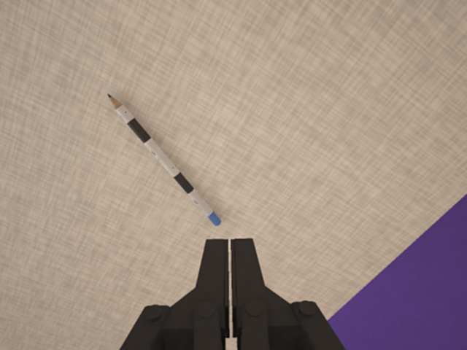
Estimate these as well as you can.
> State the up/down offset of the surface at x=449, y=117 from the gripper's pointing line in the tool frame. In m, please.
up by 0.027
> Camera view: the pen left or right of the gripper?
left
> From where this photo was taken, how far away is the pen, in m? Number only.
0.203
